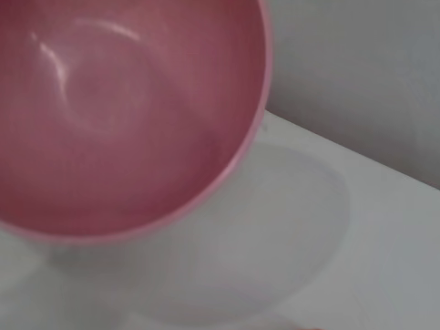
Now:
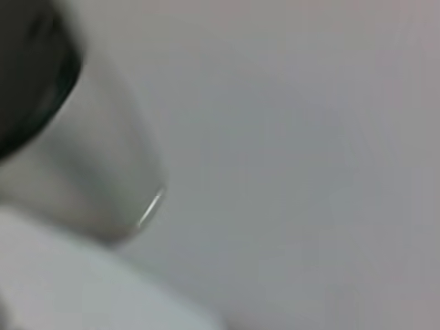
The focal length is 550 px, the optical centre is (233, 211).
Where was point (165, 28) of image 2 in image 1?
out of view
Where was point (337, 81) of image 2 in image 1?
out of view
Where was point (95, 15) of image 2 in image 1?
out of view
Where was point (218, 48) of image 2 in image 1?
out of view
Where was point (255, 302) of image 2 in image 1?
[289, 42]
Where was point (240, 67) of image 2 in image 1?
out of view
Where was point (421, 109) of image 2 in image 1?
out of view
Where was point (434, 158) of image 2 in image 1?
out of view
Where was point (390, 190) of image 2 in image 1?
out of view
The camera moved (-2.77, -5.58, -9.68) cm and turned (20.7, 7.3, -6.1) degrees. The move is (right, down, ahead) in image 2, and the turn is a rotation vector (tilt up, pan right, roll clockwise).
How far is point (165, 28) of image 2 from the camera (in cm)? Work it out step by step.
Match in image 1: out of view, so can't triangulate
Depth ~ 48.2 cm
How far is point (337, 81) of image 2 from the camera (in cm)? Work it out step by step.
Match in image 1: out of view, so can't triangulate
Depth ~ 40.1 cm
